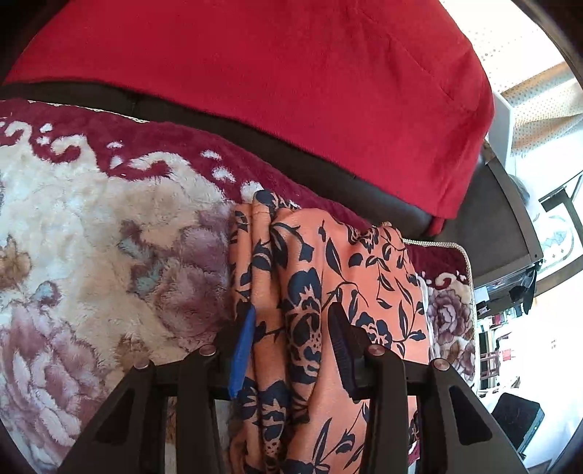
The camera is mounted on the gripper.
Which one's nearer, the point at (445, 263) or the point at (213, 150)? Reply in plain English. Going with the point at (213, 150).
How much distance separates the camera from the point at (387, 317)? Reply in plain English. Roughly 176mm from the viewpoint.
Please compute the straight-line distance between the point at (343, 128) and the point at (216, 103). Reply in plain English. The distance is about 198mm.
Please identify which of the point at (303, 342) and the point at (343, 128) is nearest the camera. Reply in plain English. It's the point at (303, 342).
Tell me which of the point at (212, 290) and the point at (216, 103) is more distant from the lens. Reply in plain English. The point at (216, 103).
